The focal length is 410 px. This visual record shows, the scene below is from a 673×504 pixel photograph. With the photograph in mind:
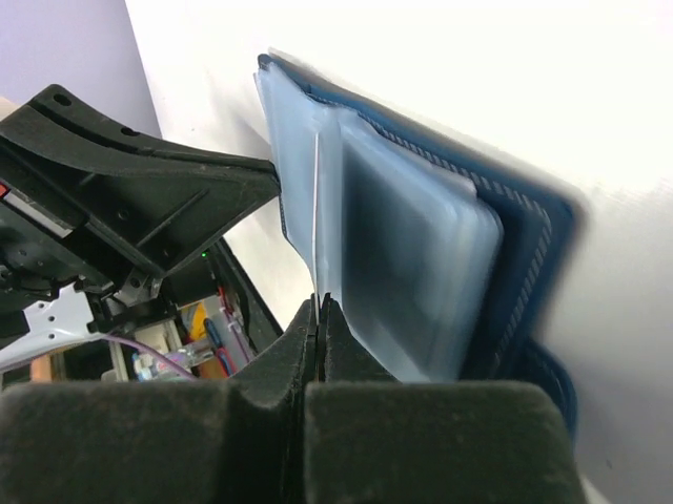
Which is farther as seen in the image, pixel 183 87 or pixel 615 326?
pixel 183 87

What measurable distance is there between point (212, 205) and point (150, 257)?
0.043 meters

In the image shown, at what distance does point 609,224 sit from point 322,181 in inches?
3.58

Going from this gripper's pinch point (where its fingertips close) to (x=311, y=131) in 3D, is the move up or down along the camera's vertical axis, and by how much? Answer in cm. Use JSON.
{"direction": "up", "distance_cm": 6.3}

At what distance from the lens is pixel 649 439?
0.280 ft

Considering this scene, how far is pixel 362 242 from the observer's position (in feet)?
0.470

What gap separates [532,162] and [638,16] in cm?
3.0

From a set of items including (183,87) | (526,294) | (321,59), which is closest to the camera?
(526,294)

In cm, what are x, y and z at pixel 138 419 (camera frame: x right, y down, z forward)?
(-1.6, 1.3, 3.3)

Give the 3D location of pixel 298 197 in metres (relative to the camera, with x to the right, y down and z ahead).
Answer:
(-0.019, -0.026, 0.188)

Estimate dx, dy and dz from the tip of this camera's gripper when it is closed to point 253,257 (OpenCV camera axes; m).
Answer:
(-0.066, -0.017, 0.201)

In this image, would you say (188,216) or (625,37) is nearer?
(625,37)

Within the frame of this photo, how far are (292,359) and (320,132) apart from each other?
0.080 meters

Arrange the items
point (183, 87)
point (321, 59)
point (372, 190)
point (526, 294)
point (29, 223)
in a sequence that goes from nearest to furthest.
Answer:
point (526, 294) < point (372, 190) < point (321, 59) < point (29, 223) < point (183, 87)

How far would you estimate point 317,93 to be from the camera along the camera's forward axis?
0.153 metres

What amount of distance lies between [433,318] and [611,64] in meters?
0.071

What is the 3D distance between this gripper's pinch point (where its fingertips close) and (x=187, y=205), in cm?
10.1

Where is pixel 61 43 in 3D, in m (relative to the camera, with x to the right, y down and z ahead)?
(-0.375, -0.285, 0.550)

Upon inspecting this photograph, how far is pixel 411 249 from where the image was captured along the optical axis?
0.115 m

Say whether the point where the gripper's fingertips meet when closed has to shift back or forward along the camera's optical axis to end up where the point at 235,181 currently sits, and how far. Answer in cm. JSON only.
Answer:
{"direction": "forward", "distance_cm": 5.5}

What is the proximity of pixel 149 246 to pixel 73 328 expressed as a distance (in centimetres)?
29.6

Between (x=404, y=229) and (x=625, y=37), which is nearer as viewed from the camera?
(x=625, y=37)

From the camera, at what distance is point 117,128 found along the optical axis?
0.209 m

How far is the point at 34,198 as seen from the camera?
0.181 meters

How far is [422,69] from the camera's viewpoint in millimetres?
107

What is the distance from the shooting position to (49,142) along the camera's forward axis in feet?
0.596

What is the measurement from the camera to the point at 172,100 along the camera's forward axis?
44.3cm
